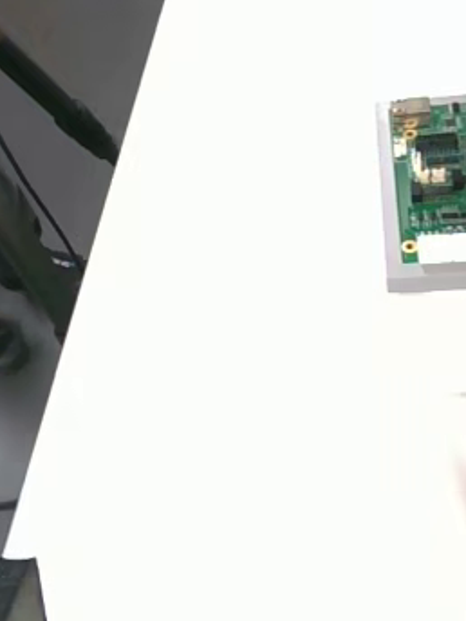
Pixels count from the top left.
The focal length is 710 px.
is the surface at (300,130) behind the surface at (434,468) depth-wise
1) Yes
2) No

1

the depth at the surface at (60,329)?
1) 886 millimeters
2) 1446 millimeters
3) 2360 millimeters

1

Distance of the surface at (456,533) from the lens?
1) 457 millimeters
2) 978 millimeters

1

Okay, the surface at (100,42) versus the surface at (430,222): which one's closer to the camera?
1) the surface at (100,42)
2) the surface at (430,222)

2

